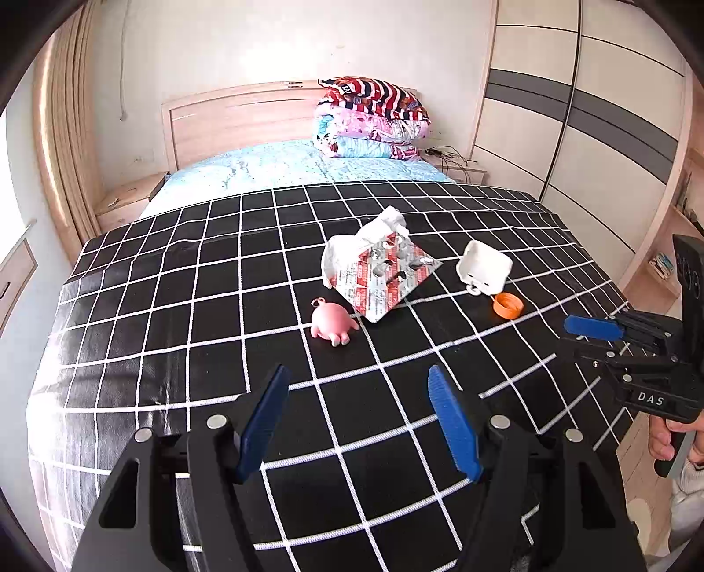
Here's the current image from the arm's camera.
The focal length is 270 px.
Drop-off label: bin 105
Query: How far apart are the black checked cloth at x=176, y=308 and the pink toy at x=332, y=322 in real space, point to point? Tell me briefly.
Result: My estimate is 15.0cm.
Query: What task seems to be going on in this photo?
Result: Picking up or sorting small objects with grippers
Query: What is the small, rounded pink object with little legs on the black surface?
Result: It is a toy pig.
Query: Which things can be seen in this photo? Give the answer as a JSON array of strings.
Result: ["pink pig toy", "crumpled white tissue", "red and silver blister pack", "small white plastic container", "orange cap", "black grid-patterned surface", "grippers with blue pads", "hand", "bed", "folded bedding", "wardrobe", "curtain", "nightstand"]
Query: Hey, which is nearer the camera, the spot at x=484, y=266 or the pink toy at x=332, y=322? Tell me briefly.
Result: It's the pink toy.
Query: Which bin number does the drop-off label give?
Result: Bin 105
